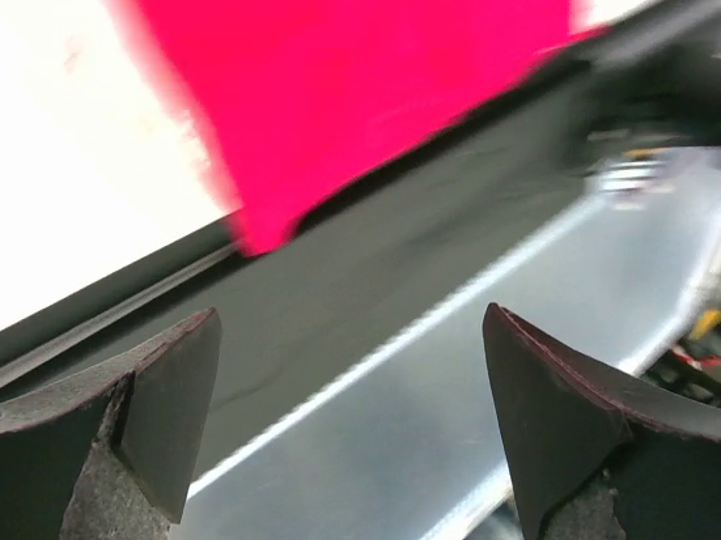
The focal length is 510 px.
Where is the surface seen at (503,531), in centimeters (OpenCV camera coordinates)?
(21.1, 38.8, 76.5)

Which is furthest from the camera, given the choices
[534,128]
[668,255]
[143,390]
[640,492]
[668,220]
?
[668,255]

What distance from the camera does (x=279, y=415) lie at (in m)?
0.307

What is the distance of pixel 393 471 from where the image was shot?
0.443 metres

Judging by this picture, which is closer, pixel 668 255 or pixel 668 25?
pixel 668 25

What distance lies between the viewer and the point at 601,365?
100 mm

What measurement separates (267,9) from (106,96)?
0.216ft

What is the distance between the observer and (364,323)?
313 mm

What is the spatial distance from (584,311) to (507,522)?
0.398 metres

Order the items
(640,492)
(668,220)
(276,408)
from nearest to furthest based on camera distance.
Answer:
(640,492), (276,408), (668,220)

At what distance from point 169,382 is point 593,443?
82mm

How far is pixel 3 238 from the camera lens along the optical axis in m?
0.171

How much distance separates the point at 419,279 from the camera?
0.327 meters

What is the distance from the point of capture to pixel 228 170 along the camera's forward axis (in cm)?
20.9

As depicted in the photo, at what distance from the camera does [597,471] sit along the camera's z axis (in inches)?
3.15

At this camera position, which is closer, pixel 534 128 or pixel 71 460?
pixel 71 460

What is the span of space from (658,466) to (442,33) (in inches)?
8.84

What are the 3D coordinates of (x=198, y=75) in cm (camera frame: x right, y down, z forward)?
(-5.9, -7.1, 18.3)

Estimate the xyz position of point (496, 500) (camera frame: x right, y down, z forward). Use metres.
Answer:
(0.179, 0.303, 0.679)

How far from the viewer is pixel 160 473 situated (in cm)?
10.4

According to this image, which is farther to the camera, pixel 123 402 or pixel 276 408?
pixel 276 408

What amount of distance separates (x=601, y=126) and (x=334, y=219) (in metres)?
0.238

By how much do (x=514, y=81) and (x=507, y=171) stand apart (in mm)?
59
